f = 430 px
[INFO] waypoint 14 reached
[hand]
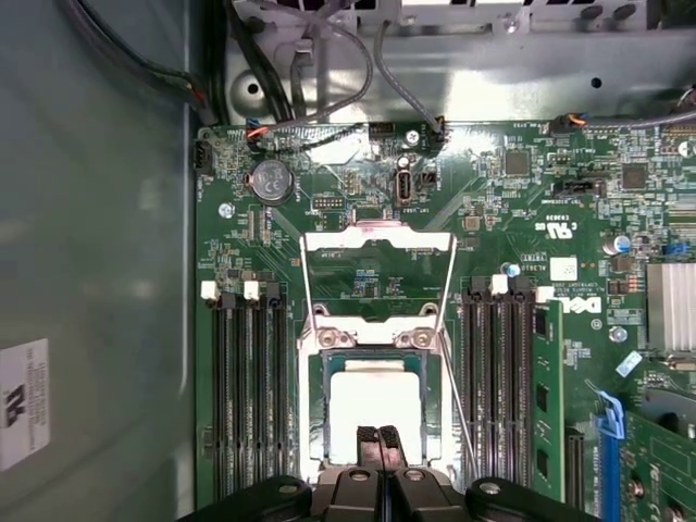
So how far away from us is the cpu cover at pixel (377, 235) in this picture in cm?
16.6cm.
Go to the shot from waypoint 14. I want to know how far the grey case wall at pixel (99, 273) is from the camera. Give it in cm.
14.4cm.
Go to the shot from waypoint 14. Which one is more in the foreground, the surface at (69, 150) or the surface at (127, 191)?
The surface at (69, 150).
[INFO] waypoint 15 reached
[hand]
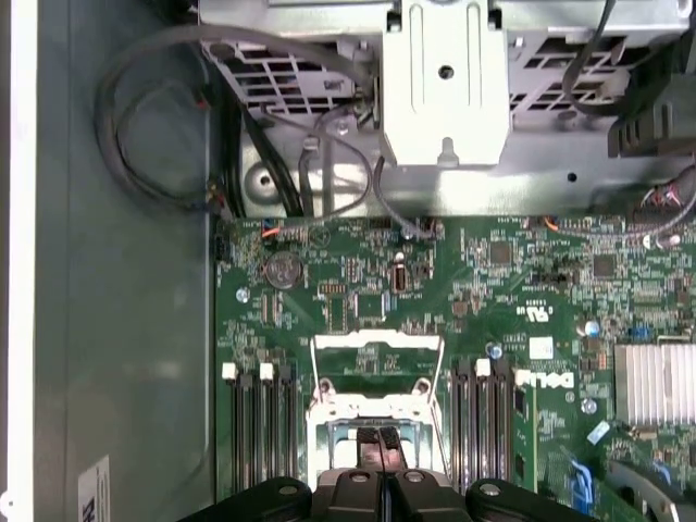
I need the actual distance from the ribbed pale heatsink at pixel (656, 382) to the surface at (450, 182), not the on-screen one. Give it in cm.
15.7cm.
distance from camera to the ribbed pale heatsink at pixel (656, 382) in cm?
22.9cm.
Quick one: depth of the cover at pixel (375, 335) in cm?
24.5cm.
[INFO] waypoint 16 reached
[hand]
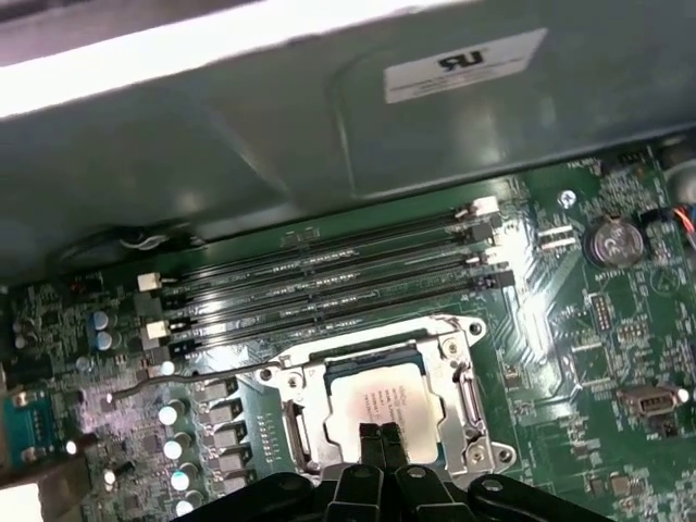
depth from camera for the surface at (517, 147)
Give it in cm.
16.0cm.
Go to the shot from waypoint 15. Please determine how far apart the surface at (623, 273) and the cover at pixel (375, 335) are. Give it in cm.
14.4cm.
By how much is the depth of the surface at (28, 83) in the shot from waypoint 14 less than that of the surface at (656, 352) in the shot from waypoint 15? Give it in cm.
11.8cm.
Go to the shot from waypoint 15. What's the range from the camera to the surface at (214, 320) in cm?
25.1cm.
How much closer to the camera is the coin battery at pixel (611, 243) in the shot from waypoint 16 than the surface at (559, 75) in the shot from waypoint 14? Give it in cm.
4.8cm.
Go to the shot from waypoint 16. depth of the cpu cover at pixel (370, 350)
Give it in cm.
18.5cm.
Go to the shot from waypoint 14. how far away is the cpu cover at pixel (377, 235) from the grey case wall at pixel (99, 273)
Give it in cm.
9.9cm.
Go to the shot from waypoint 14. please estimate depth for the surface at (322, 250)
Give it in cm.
21.7cm.
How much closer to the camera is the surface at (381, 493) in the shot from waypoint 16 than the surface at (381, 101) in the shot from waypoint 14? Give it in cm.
13.1cm.
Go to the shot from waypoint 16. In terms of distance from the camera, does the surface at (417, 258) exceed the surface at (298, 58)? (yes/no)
Yes.
